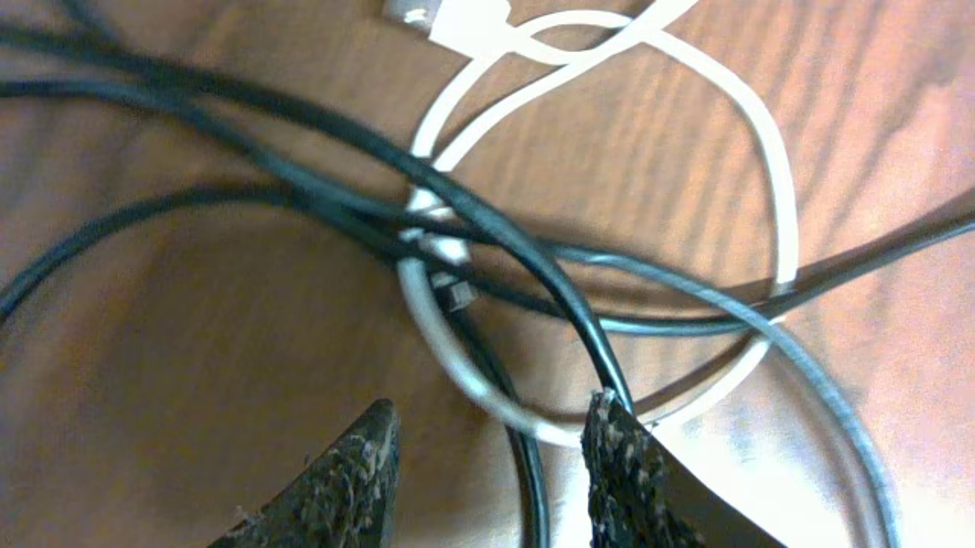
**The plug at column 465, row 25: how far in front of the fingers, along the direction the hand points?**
8.0 cm.

